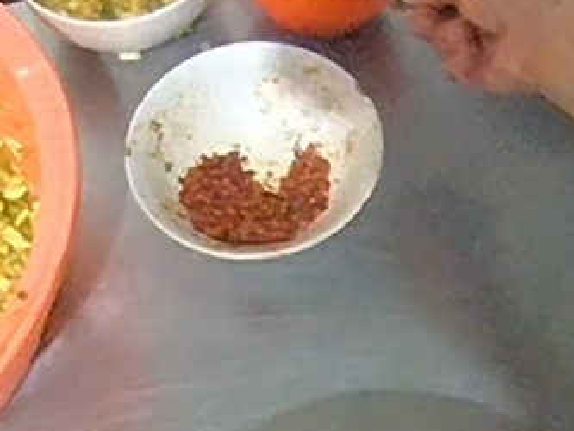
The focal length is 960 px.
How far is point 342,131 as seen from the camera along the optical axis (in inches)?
23.16

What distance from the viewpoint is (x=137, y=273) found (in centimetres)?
57.2

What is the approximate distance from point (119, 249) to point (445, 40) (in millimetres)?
228

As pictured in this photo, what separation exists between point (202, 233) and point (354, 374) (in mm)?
118

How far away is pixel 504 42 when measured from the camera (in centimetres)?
47.5

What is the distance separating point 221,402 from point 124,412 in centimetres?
5.4

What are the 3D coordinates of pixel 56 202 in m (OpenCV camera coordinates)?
(-0.112, -0.006, 0.466)

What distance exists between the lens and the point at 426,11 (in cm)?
51.8

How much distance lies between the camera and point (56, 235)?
455mm

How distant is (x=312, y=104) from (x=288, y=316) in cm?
13.4

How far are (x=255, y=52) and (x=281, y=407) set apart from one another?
0.214 m

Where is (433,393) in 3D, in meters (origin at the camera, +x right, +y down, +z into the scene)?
(0.083, 0.101, 0.541)

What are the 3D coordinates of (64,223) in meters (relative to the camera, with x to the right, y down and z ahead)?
(-0.105, 0.004, 0.457)

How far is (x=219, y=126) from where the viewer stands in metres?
0.600

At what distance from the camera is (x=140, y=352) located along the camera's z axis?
55.4 cm

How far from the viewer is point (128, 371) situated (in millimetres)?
549

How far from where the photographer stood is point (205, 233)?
55.4 cm
